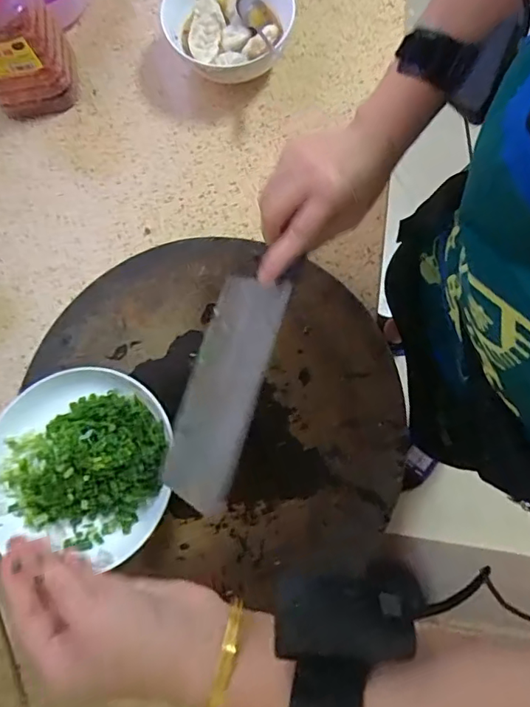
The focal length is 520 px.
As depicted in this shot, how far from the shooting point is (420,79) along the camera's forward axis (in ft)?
1.189

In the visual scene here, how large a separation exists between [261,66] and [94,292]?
319mm

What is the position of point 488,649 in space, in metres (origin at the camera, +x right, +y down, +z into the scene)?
(0.119, 0.152, 0.303)

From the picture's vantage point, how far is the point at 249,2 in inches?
22.82

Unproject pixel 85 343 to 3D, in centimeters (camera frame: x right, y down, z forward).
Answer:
(-18.1, -1.6, 54.4)

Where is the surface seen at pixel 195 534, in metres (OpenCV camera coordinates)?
(-0.061, 0.155, 0.511)

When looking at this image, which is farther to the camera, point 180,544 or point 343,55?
point 343,55

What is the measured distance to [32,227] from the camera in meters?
0.609

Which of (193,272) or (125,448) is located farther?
(193,272)

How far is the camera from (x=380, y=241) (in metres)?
0.571

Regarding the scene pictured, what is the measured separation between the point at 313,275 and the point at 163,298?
15.5cm

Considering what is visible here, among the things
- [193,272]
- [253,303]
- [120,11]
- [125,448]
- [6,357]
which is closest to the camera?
[253,303]

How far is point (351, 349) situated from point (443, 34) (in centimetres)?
29.4

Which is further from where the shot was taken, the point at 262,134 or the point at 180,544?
the point at 262,134

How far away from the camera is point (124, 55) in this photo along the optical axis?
638 millimetres

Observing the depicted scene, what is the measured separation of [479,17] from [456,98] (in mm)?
63

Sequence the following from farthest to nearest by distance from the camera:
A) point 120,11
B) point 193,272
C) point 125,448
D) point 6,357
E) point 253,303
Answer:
point 120,11
point 6,357
point 193,272
point 125,448
point 253,303

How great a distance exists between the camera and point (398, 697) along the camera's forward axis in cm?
29.0

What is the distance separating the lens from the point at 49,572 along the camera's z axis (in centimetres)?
37.2

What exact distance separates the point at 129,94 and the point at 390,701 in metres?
0.653

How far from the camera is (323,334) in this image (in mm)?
523

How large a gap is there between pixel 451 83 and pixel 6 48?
1.514ft

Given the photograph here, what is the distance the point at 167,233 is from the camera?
1.962 ft
